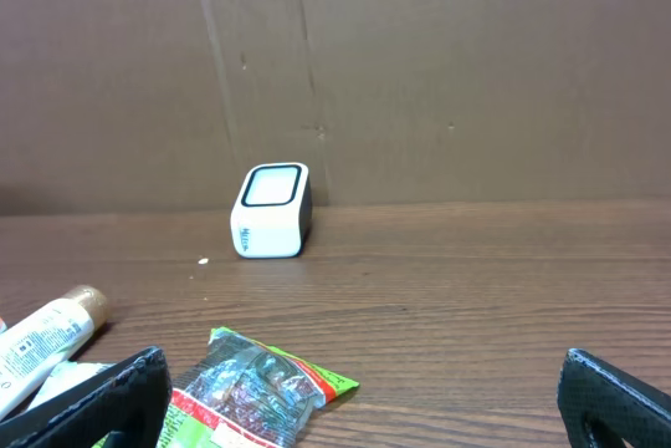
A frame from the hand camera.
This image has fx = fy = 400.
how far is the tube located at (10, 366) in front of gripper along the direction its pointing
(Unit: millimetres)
The tube located at (10, 366): 175 mm.

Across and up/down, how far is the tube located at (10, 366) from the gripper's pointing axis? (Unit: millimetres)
It's 289 mm left and 172 mm down in the gripper's frame.

